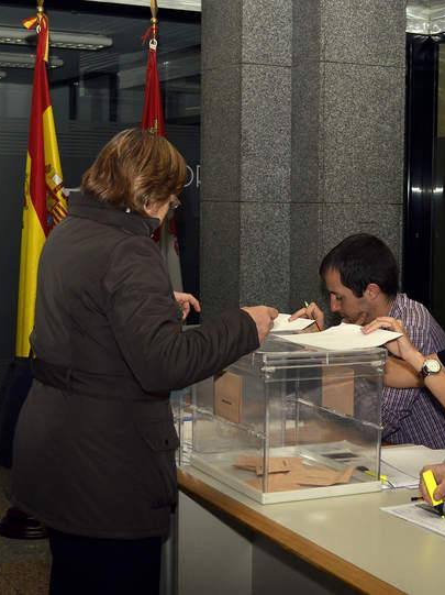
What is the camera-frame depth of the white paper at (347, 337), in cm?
266.6
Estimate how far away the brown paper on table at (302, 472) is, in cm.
252.5
